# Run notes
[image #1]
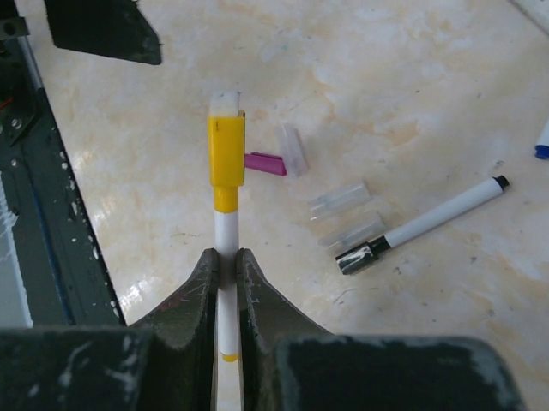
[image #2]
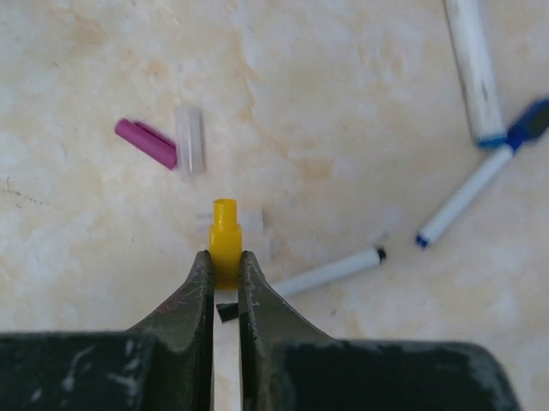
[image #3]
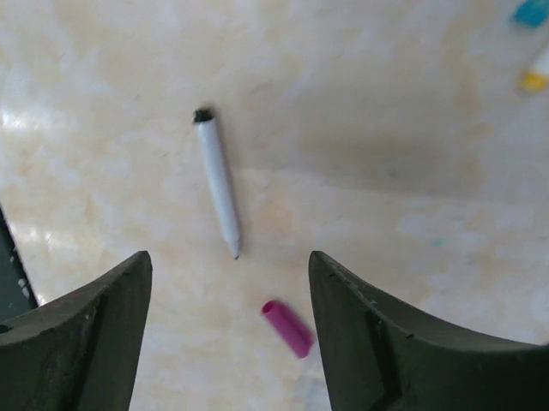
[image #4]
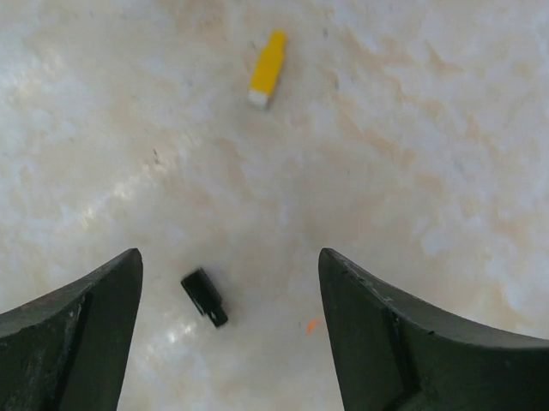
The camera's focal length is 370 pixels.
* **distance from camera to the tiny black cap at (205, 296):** 20.2cm
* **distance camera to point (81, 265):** 20.3cm
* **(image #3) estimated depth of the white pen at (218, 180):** 18.9cm
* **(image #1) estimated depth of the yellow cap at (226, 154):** 12.1cm
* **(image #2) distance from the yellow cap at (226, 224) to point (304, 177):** 9.6cm
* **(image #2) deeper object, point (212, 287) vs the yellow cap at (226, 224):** the yellow cap at (226, 224)
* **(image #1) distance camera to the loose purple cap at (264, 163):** 28.2cm
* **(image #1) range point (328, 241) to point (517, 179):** 11.4cm
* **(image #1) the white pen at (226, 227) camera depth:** 13.2cm
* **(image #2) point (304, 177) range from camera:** 22.5cm
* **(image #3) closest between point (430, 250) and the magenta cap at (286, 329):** point (430, 250)
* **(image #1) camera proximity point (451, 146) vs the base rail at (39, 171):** point (451, 146)
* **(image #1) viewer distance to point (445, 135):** 23.9cm
